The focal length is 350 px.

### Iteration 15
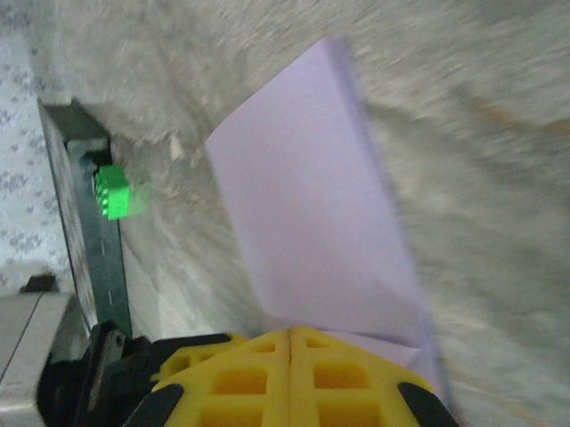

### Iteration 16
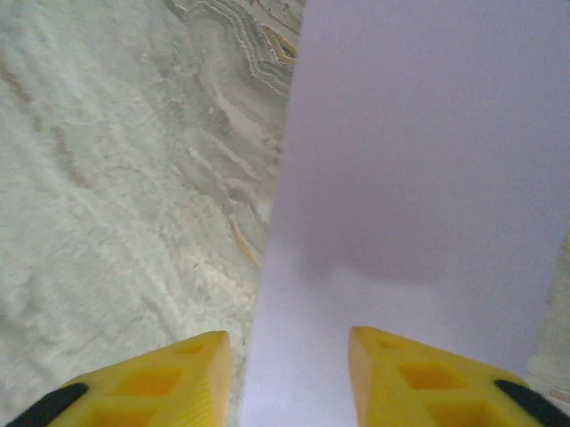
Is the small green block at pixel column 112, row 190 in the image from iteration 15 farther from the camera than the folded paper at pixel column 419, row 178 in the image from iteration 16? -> yes
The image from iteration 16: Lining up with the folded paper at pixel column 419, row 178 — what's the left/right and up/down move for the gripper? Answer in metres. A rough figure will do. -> 0.05 meters right; 0.03 meters up
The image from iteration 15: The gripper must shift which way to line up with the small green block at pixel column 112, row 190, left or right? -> left
